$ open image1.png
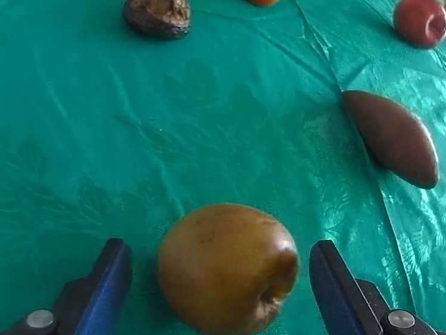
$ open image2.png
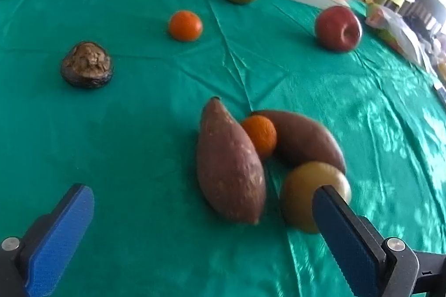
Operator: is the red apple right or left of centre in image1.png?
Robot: right
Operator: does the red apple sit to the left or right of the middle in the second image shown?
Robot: right
